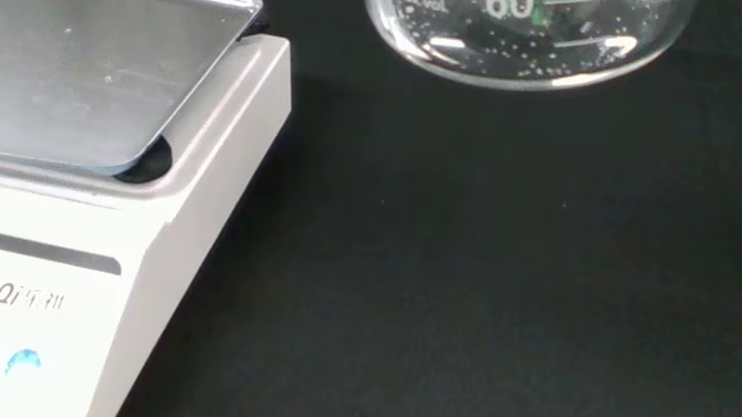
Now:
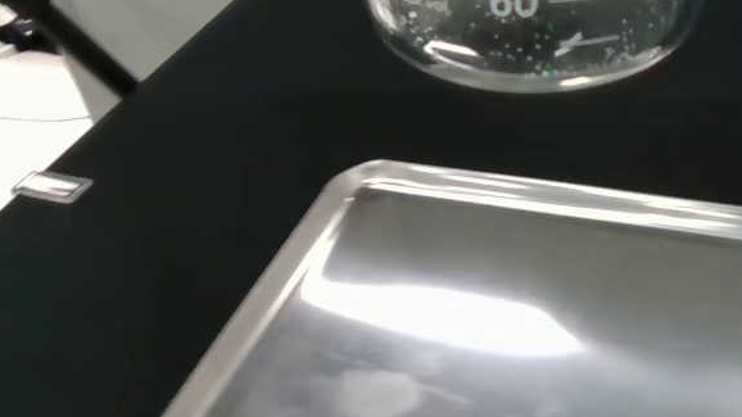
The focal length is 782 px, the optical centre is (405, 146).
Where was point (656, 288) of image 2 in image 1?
[110, 3]
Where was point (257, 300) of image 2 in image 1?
out of view
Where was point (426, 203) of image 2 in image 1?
out of view
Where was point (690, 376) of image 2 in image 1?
[107, 31]
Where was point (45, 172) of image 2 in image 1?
out of view
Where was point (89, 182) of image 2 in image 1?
out of view
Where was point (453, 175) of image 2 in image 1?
out of view
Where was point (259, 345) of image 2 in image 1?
out of view
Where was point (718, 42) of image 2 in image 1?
out of view
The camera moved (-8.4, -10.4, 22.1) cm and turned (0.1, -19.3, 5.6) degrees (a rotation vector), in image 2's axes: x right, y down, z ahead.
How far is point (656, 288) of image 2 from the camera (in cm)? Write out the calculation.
Same point in image 1: (110, 3)
Lens distortion: small
With the camera's turn undone = (110, 3) rotated by (-0.1, 19.3, -5.6) degrees = (375, 29)
Parallax in x = 375 - 656 = -281 px
Pixels from centre = 375 - 405 = -30 px
Depth = (focal length * move right - pixels from centre * move ahead) / parallax = (782 * (-8.4) - (-30) * 22.1) / (-281) = (-6568.8 - (-663)) / (-281) = -5905.8 / (-281) = 21.0 cm
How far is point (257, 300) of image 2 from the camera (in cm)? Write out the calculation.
Same point in image 1: out of view, so can't triangulate
Depth: about 23.4 cm
